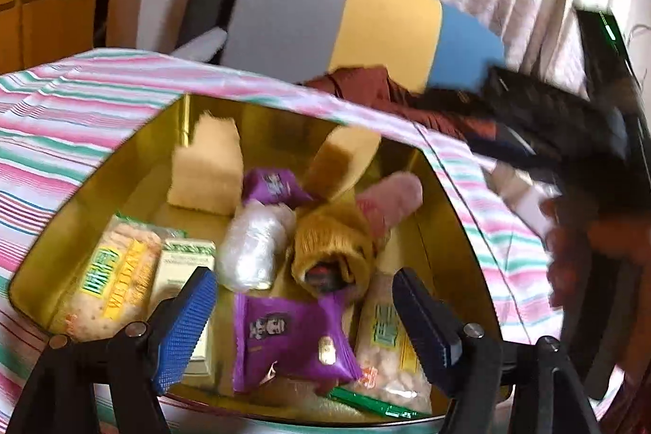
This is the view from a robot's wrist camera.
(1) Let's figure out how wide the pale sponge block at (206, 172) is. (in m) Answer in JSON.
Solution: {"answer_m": 0.056}
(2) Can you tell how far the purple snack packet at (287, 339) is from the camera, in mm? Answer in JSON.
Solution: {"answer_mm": 128}
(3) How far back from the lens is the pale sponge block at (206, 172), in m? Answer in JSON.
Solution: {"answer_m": 0.209}
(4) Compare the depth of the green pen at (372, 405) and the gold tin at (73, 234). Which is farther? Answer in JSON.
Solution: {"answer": "gold tin"}
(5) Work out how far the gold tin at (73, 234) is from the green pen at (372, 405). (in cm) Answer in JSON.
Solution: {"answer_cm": 20.0}
